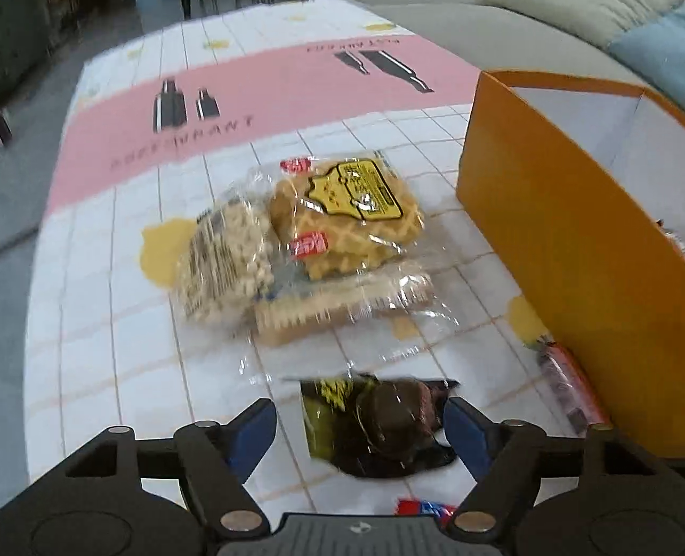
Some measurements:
measured depth of the grey-green sofa at (464,14) (inches): 29.5
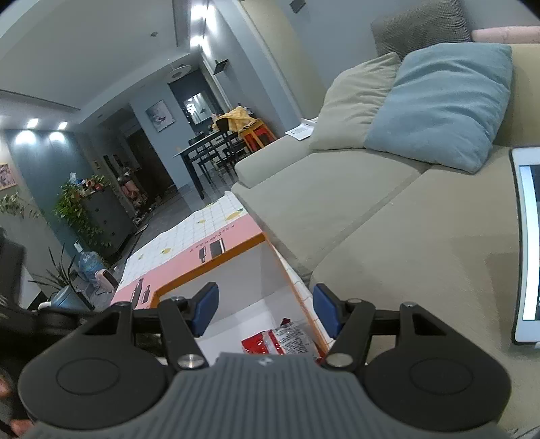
measured depth of the beige sofa at (388,216) (inches): 17.5
